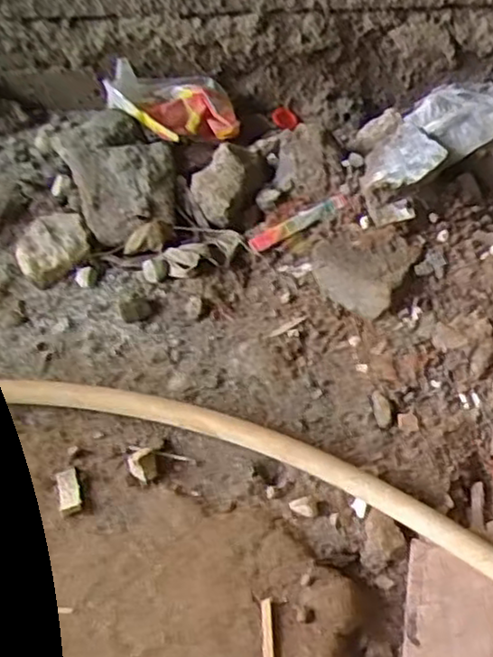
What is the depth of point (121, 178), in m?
0.686
